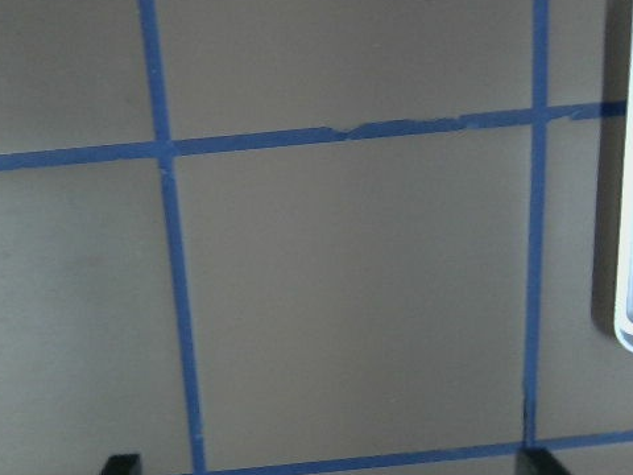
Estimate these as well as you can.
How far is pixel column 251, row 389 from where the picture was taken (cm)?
It's about 43.1 cm away.
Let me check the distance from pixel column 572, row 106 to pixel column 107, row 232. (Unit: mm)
Around 311 mm, point to point.
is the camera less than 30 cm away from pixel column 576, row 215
No
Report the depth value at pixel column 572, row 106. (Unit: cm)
Close to 40.4 cm.
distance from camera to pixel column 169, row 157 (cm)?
I'd say 38.6 cm.
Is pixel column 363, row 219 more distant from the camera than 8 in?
Yes
